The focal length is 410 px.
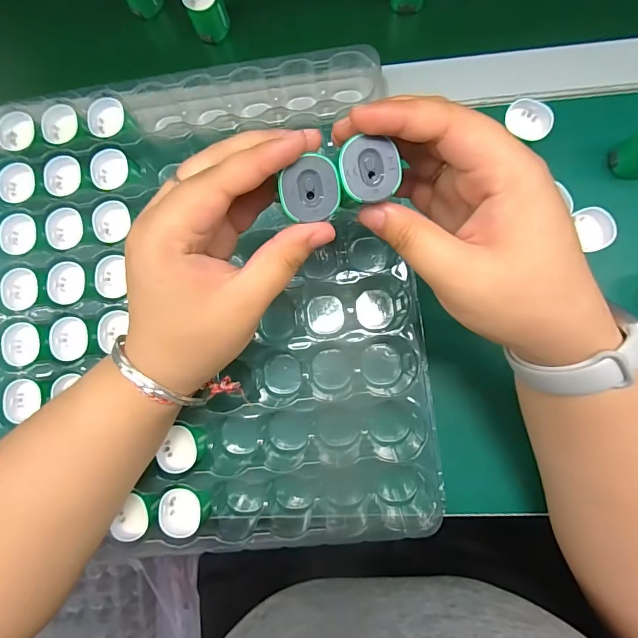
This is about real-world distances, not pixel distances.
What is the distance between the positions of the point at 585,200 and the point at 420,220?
0.675ft

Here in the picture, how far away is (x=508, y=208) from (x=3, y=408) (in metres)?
0.333

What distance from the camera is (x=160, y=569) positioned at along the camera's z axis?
0.640 m

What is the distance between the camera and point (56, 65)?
3.923ft

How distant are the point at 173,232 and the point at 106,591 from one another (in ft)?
2.148

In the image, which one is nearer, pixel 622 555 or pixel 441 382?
pixel 622 555

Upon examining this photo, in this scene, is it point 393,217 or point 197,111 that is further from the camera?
point 197,111

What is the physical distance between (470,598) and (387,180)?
0.746ft

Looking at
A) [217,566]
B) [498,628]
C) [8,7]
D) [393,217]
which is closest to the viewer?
[393,217]

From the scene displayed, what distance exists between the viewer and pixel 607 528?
0.236 metres

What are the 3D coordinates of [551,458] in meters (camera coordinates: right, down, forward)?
(0.132, 0.079, 0.246)

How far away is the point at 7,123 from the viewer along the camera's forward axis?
0.293m

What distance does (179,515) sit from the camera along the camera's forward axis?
0.926 feet

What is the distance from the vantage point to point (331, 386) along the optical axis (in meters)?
0.308

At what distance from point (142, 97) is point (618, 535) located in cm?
41.1

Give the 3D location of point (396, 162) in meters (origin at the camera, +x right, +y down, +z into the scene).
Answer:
(0.034, -0.069, 0.180)

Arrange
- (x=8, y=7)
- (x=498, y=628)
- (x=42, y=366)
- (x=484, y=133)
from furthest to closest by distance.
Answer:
1. (x=8, y=7)
2. (x=42, y=366)
3. (x=498, y=628)
4. (x=484, y=133)

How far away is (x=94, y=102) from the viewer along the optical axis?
0.287 metres

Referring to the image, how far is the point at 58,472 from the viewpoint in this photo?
0.672ft

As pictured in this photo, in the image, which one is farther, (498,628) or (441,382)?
(441,382)

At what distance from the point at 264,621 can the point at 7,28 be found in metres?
1.515

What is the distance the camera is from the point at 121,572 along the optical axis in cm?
59.6

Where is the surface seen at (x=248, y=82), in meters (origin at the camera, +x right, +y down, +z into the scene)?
(-0.052, -0.175, 0.294)
